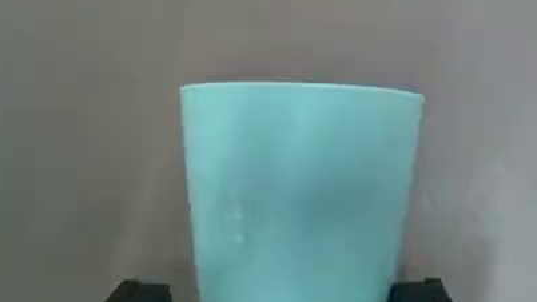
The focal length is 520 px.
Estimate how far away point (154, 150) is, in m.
0.21
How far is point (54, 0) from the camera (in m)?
0.22
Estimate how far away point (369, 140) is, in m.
0.14
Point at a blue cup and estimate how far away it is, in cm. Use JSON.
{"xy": [299, 169], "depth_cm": 13.2}
